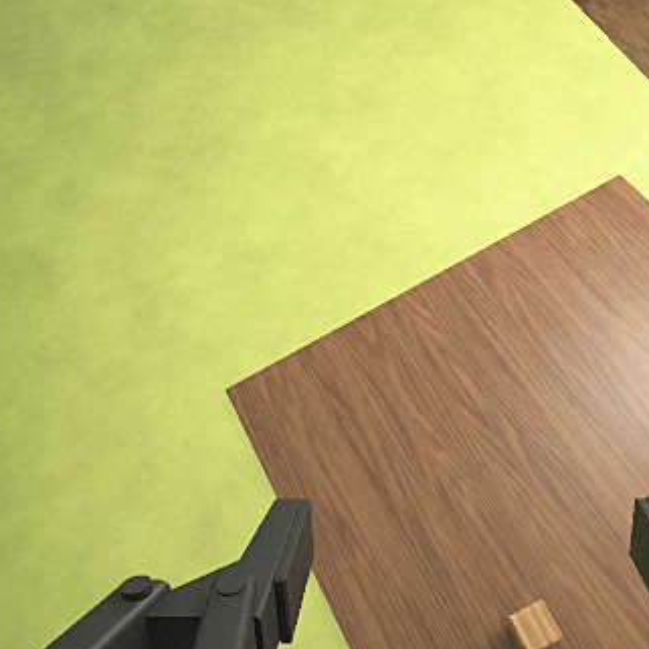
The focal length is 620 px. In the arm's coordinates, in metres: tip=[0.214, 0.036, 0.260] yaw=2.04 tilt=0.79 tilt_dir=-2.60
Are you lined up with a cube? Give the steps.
Cube: pixel (534, 627)
Going straight down, the gripper lands at: (471, 625)
Error right in the picture ~ 0.036 m
Error up in the picture ~ -0.002 m
Picture right, in the arm's axes = (cos(yaw), sin(yaw)) = (cos(2.04), sin(2.04)) = (-0.452, 0.892)
Picture up, in the arm's axes = (-sin(yaw), cos(yaw)) = (-0.892, -0.452)
Move = error right * picture right + error up * picture up = 0.036 * (-0.452, 0.892) + (-0.002) * (-0.892, -0.452) = (-0.014, 0.033) m
Target = tip + move = (0.214, 0.036) + (-0.014, 0.033) = (0.200, 0.069) m
Length of the move = sqrt((-0.014)**2 + 0.033**2) = 0.036 m
Lined up (within 0.02 m)? 0.036 >= 0.02, so no
